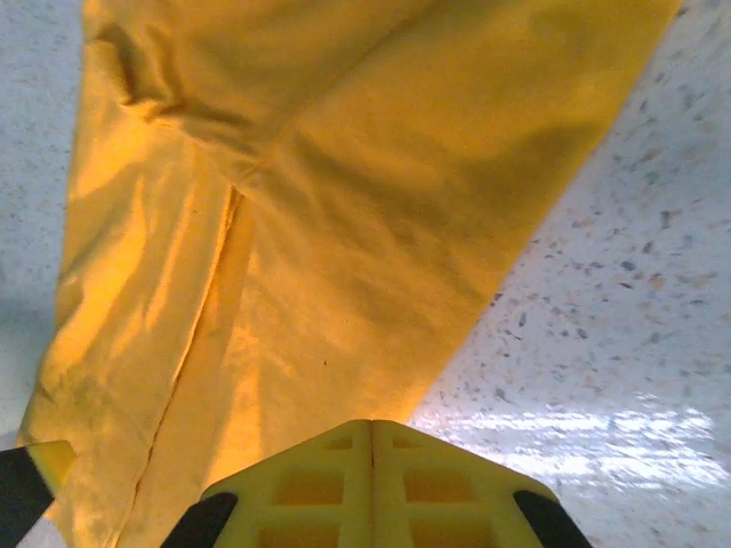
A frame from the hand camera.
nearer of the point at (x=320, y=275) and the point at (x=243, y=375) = The point at (x=320, y=275)
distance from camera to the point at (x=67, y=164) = 25.2 centimetres
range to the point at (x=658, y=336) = 12.6 centimetres
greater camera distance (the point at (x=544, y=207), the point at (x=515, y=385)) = The point at (x=515, y=385)
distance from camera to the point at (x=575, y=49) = 11.6 centimetres
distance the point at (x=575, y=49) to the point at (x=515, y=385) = 10.2 centimetres
